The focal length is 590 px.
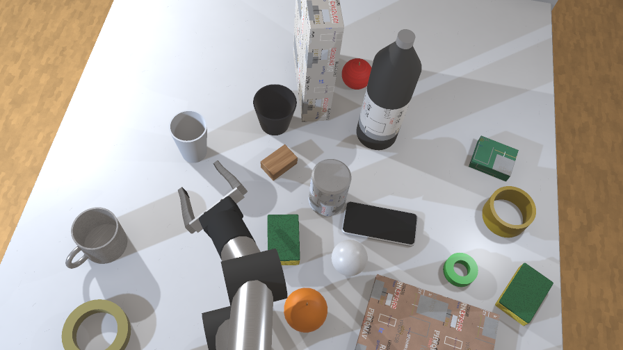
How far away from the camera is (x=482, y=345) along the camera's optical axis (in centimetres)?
104.5

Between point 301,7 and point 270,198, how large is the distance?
37.5cm

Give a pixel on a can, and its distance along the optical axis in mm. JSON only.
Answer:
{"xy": [329, 187], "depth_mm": 1070}

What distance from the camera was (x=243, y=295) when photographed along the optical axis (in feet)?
2.543

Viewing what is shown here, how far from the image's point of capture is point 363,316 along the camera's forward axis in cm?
107.7

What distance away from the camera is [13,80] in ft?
6.595

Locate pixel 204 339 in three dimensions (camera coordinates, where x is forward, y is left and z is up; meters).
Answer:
(1.040, 0.190, -0.293)

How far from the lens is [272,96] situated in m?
1.226

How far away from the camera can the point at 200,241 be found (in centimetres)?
112.3

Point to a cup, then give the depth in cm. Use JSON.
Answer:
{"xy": [188, 130], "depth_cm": 118.3}

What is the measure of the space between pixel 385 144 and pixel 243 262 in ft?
1.702

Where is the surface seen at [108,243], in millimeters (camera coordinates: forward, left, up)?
(1030, 357, -120)

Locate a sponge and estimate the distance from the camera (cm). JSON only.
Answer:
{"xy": [524, 294], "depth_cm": 108.7}

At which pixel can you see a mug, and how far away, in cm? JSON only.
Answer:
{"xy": [96, 235], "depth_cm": 111.1}

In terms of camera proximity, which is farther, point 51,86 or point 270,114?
point 51,86

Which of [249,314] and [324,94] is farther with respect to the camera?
[324,94]

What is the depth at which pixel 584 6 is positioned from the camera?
7.663 ft

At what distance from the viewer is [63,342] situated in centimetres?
100.0

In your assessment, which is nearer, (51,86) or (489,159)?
(489,159)

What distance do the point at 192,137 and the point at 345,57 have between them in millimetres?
401

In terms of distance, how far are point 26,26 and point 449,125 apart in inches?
64.24
